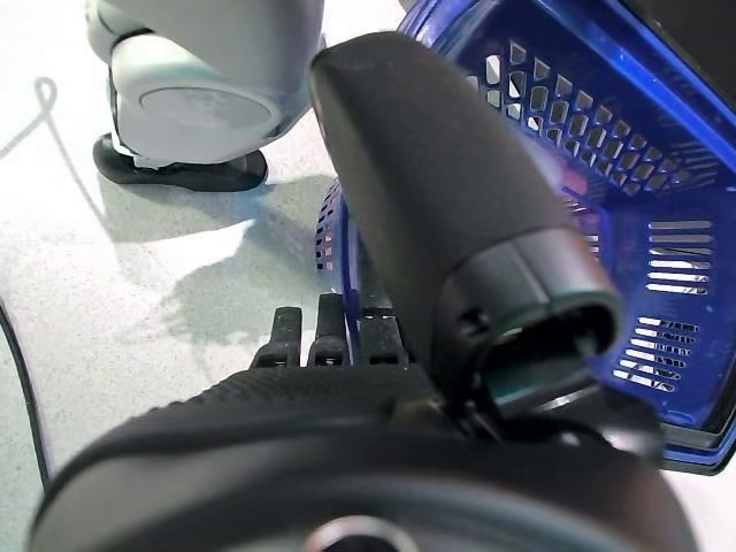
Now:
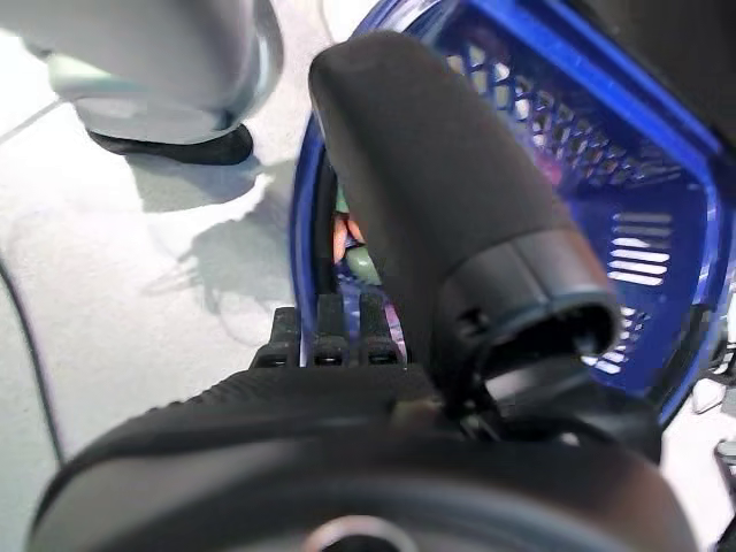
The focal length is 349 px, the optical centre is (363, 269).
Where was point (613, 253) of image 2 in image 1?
[651, 263]
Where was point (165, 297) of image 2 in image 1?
[175, 334]
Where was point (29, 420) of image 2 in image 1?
[24, 479]
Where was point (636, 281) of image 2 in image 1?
[679, 291]
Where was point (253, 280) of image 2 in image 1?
[269, 311]
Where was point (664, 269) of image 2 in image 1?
[706, 278]
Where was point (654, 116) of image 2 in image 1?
[695, 116]
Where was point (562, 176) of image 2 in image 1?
[592, 184]
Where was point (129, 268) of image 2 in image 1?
[137, 304]
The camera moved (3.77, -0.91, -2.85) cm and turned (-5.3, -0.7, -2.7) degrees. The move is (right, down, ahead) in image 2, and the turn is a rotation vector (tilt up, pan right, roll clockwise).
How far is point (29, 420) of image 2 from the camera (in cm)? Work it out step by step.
In image 1: (24, 479)
Lens distortion: too large to triangulate
Depth: about 47.9 cm
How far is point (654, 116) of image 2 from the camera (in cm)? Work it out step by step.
In image 1: (695, 116)
Lens distortion: small
Without the rotation = (695, 116) rotated by (5.3, 0.7, 2.7) degrees = (727, 91)
Disparity in x = 727 - 654 = 73 px
Pixels from centre = 727 - 363 = 364 px
Depth = (focal length * move right - pixels from centre * move ahead) / disparity = (349 * 3.77 - 364 * (-2.85)) / 73 = (1315.73 - (-1037.4)) / 73 = 2353.13 / 73 = 32.2 cm
